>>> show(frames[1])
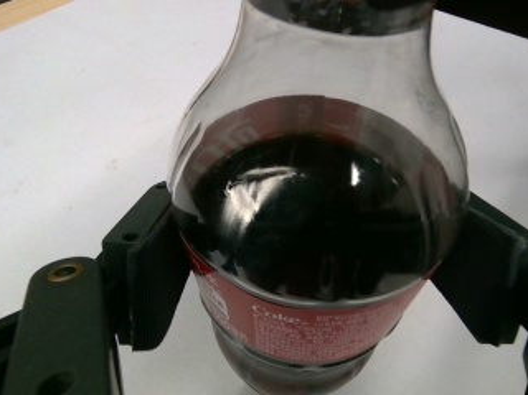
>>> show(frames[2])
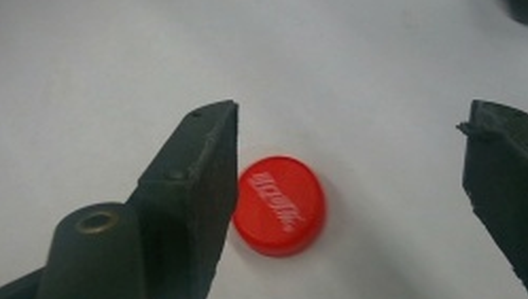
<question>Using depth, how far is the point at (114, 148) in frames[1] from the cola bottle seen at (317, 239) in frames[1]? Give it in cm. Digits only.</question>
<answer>23.4</answer>
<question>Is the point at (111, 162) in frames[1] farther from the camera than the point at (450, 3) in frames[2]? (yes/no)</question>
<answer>Yes.</answer>
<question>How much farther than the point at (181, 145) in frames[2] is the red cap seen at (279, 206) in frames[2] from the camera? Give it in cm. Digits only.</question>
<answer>6.3</answer>
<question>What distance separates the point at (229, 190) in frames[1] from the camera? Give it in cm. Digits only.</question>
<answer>7.0</answer>
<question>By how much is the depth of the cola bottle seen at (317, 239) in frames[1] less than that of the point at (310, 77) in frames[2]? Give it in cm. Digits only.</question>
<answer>10.1</answer>
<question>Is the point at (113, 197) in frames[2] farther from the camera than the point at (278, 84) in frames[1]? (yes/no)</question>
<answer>Yes.</answer>
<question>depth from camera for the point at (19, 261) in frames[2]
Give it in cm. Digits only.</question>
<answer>16.3</answer>
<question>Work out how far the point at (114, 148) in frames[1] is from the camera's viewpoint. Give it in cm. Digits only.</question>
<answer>26.3</answer>
